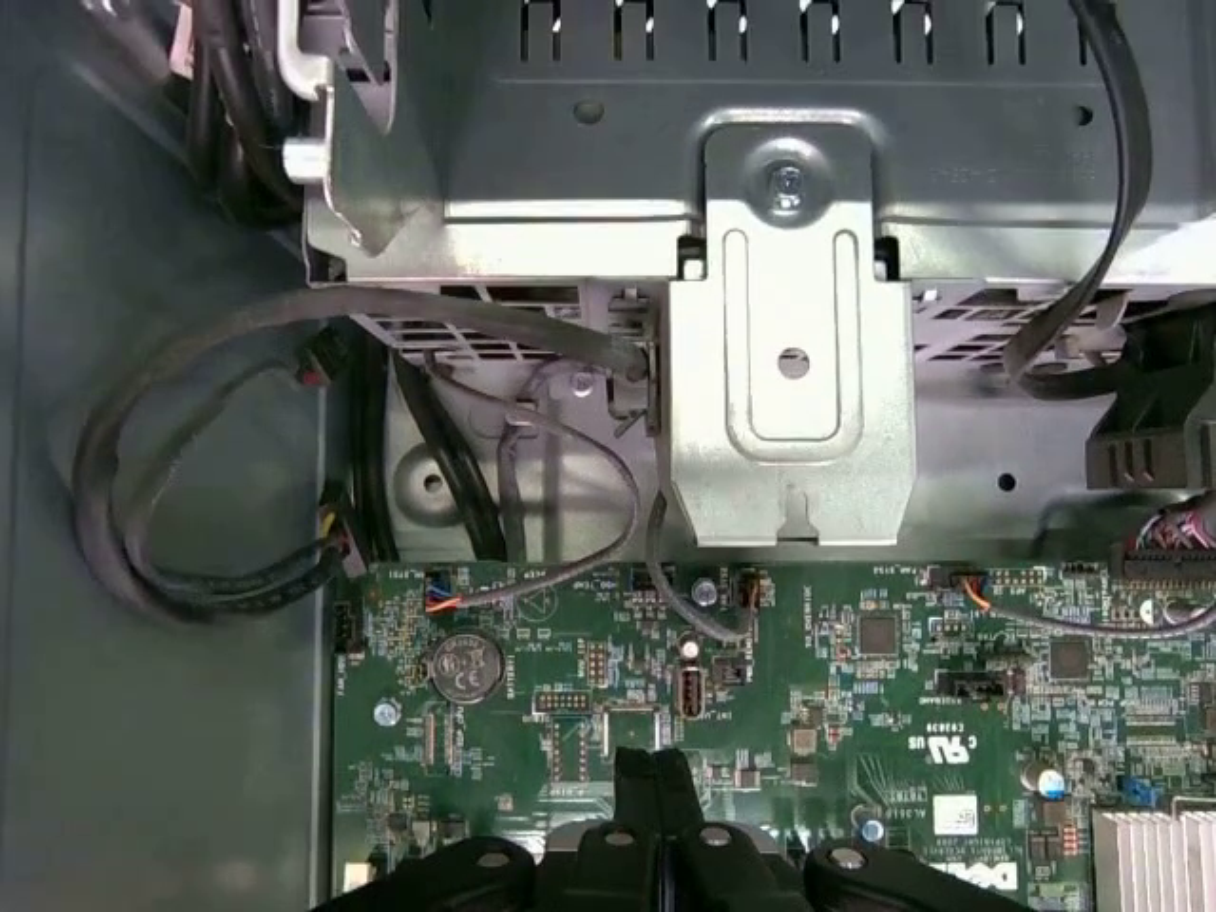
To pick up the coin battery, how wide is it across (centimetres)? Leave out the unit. 2
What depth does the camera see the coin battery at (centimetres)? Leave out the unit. 22
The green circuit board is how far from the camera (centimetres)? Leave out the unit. 22
